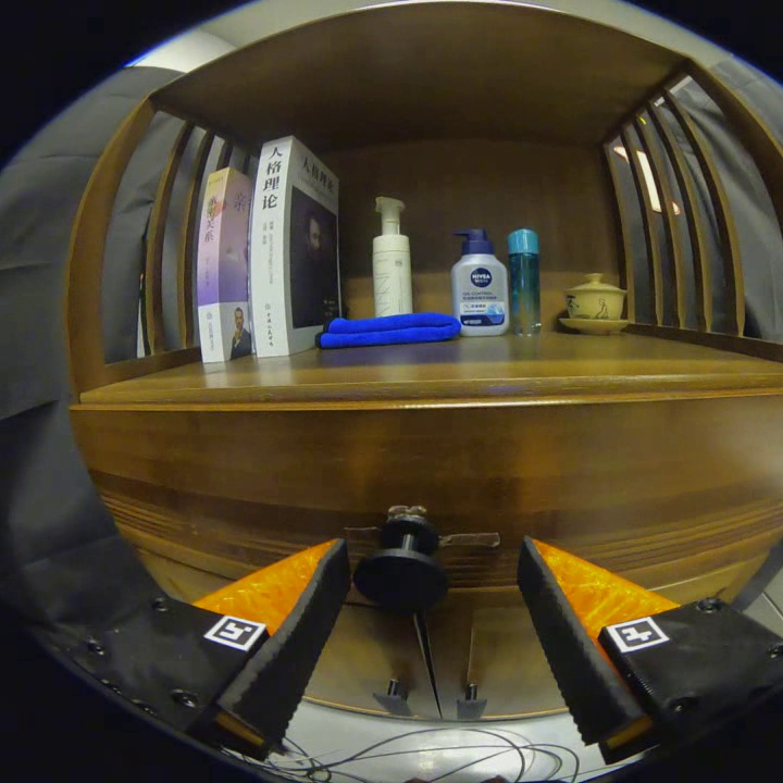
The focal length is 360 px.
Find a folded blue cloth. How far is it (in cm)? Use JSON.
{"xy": [389, 328], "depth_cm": 32.9}
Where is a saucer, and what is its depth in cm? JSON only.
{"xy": [595, 326], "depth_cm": 37.9}
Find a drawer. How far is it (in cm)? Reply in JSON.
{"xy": [609, 479], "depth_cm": 15.0}
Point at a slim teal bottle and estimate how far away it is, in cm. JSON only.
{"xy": [523, 278], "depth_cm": 37.1}
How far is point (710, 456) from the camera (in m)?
0.146
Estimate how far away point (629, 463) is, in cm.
14.8
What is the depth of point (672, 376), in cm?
14.6
